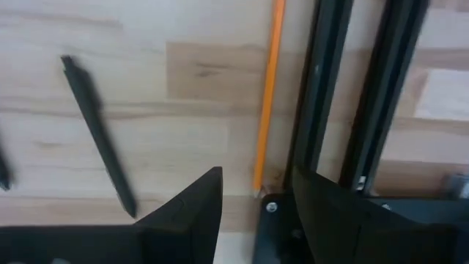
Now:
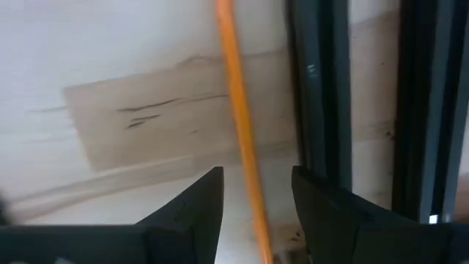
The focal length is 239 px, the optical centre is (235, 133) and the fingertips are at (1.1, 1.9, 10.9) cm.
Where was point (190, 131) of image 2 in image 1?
[234, 88]
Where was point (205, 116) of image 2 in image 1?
[245, 82]
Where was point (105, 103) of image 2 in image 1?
[190, 56]
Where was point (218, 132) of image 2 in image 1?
[250, 93]
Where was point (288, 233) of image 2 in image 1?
[274, 173]
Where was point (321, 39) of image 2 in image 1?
[326, 54]
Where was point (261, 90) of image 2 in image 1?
[283, 75]
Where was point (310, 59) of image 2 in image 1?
[317, 63]
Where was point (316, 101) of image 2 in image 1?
[314, 88]
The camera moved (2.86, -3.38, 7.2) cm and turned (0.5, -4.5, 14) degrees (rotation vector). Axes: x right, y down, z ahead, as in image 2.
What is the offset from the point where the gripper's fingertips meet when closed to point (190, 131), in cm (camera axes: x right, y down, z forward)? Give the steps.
Match in image 1: (234, 88)
Lens distortion: small
Corrected for the turn = (234, 88) rotated by (-0.5, 4.5, -14) degrees = (242, 89)
Parallax in x = 242 - 190 = 52 px
Pixels from centre = 242 - 235 = 7 px
Depth = (focal length * move right - pixels from centre * move ahead) / parallax = (239 * 2.86 - 7 * 7.2) / 52 = (683.54 - 50.4) / 52 = 633.14 / 52 = 12.2 cm
Right of the camera = (x - centre x) * depth / focal length = (190 - 235) * 12.2 / 239 = -2.3 cm
Down from the camera = (y - centre y) * depth / focal length = (131 - 133) * 12.2 / 239 = -0.1 cm
From the fingertips = (right, down, depth) - fingertips = (-2.3, -0.1, 12.2) - (1.1, 1.9, 10.9) = (-3.4, -2.0, 1.3) cm
Between the fingers? no
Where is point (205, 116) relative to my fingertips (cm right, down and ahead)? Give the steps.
Match in image 1: (245, 82)
Lens distortion: small
Corrected for the turn = (245, 82) rotated by (-0.5, 4.5, -14) degrees = (251, 81)
Parallax in x = 251 - 205 = 46 px
Pixels from centre = 251 - 235 = 16 px
Depth = (focal length * move right - pixels from centre * move ahead) / parallax = (239 * 2.86 - 16 * 7.2) / 46 = (683.54 - 115.2) / 46 = 568.34 / 46 = 12.4 cm
Right of the camera = (x - centre x) * depth / focal length = (205 - 235) * 12.4 / 239 = -1.6 cm
Down from the camera = (y - centre y) * depth / focal length = (116 - 133) * 12.4 / 239 = -0.9 cm
From the fingertips = (right, down, depth) - fingertips = (-1.6, -0.9, 12.4) - (1.1, 1.9, 10.9) = (-2.7, -2.8, 1.5) cm
Between the fingers? no
